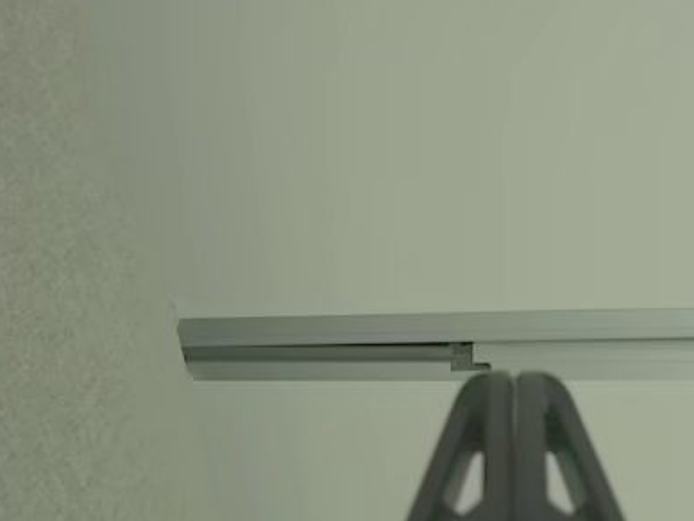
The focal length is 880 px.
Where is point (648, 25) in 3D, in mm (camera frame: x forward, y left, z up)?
(617, -215, 170)

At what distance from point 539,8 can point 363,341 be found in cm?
28.8

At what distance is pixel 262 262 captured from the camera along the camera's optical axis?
742 millimetres

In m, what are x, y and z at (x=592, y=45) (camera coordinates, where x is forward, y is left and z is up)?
(0.631, -0.178, 0.157)

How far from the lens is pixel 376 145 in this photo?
689mm

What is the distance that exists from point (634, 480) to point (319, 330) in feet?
0.997

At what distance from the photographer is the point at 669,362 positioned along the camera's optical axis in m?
0.686

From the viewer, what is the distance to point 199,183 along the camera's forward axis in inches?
28.61

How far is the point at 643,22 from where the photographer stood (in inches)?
24.29

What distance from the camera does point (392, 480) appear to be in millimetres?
773

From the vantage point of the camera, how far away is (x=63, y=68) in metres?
0.343

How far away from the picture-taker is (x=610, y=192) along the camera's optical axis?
2.178 feet

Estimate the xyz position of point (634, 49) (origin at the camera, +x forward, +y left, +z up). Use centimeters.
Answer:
(62.5, -20.7, 15.5)

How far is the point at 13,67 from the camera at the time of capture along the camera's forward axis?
1.023ft
